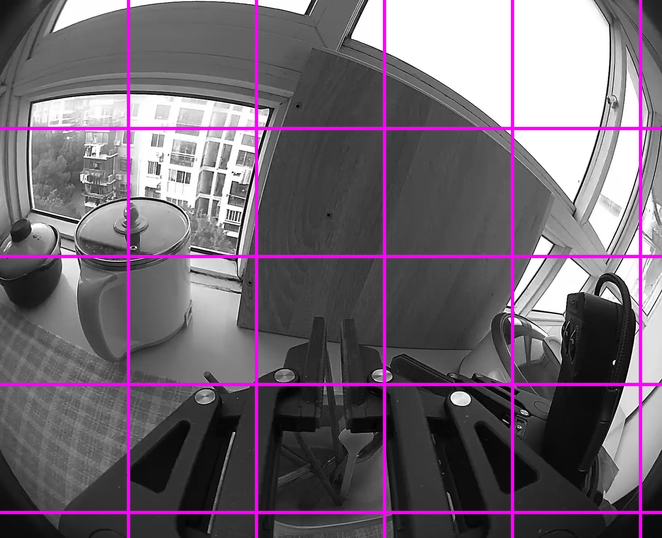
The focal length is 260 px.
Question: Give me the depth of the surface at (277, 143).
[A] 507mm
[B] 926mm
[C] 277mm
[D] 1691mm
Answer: C

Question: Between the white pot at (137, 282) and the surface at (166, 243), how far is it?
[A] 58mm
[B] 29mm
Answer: A

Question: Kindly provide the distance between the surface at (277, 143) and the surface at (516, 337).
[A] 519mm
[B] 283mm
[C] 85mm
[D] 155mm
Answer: A

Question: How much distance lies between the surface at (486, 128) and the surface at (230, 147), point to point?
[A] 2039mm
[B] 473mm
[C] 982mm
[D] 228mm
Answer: B

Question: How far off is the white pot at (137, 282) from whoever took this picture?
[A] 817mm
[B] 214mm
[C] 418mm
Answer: B

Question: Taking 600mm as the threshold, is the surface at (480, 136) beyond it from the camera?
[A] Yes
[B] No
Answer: B

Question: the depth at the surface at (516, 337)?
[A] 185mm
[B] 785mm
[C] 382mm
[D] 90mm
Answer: C

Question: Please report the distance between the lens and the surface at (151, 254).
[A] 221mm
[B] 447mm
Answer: A

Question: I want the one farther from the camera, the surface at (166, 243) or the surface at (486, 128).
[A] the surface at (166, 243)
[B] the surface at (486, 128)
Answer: B

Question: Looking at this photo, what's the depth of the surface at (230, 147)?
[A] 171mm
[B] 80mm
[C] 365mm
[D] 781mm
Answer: C

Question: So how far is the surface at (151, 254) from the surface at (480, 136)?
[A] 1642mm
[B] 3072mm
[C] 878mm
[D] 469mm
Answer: D

